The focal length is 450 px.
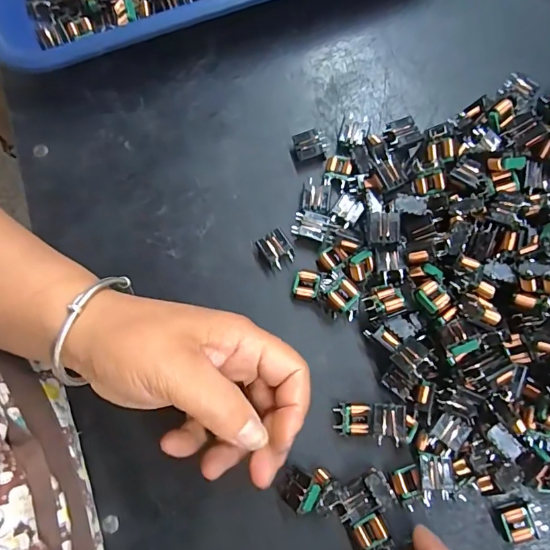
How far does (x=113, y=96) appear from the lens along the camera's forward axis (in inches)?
13.56

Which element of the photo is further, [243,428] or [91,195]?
[91,195]

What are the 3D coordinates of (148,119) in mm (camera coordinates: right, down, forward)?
(-90, -112, 337)

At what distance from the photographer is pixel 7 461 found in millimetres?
224

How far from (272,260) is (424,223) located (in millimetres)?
99

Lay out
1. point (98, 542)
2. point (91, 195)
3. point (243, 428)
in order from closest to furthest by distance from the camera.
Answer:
1. point (243, 428)
2. point (98, 542)
3. point (91, 195)

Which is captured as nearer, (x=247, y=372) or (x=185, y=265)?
(x=247, y=372)

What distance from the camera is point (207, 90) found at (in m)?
0.34

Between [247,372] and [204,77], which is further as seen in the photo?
[204,77]

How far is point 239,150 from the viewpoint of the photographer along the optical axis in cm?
32.7

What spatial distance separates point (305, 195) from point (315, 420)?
145mm

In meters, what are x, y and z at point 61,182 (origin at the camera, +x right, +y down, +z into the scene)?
(-0.147, -0.064, 0.328)

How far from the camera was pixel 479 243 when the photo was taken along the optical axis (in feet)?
0.86

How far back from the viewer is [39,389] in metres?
0.28

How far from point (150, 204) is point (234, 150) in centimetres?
7.0

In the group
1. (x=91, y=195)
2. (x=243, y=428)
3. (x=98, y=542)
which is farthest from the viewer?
(x=91, y=195)

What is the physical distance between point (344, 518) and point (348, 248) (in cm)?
15.9

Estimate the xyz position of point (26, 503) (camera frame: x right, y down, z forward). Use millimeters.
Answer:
(-111, 103, 210)

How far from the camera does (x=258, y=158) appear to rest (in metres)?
0.33

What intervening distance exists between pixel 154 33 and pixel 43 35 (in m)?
0.09

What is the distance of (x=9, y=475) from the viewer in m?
0.22

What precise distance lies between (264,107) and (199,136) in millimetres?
52

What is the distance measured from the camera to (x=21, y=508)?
8.19 inches
